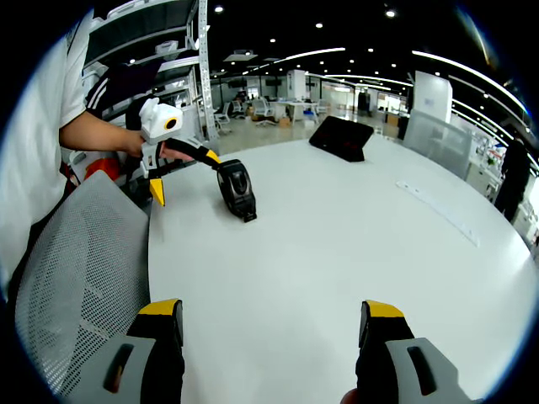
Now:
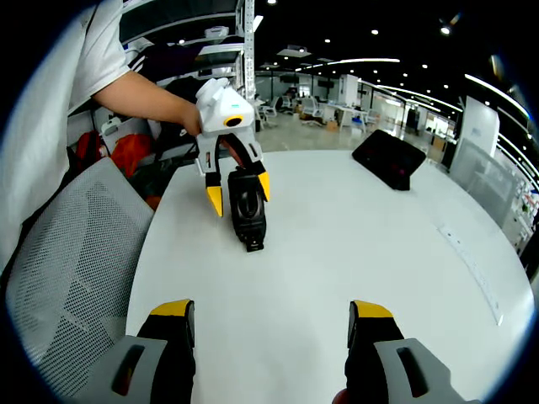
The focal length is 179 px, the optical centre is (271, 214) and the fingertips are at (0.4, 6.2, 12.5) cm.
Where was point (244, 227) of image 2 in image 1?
[239, 203]
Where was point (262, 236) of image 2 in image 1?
[254, 208]
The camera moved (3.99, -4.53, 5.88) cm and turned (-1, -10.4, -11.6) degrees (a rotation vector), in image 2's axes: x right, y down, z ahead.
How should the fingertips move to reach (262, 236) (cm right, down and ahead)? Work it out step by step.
Match in image 1: (254, 208)
Lens distortion: small
With the camera's turn undone = (254, 208) rotated by (1, 10.4, 11.6) degrees = (288, 205)
Shift in y = 205 - 236 = -31 px
Pixels from centre = 205 - 214 = -9 px
Depth = (focal length * move down - pixels from centre * move ahead) / shift = (179 * (-4.53) - (-9) * 5.88) / (-31) = (-810.87 - (-52.92)) / (-31) = -757.95 / (-31) = 24.5 cm
Right of the camera = (x - centre x) * depth / focal length = (262 - 271) * 24.5 / 179 = -1.2 cm
Down from the camera = (y - centre y) * depth / focal length = (236 - 214) * 24.5 / 179 = 3.0 cm
From the fingertips = (right, down, depth) - fingertips = (-1.2, 3.0, 24.5) - (0.4, 6.2, 12.5) = (-1.6, -3.2, 12.0) cm
Between the fingers? no
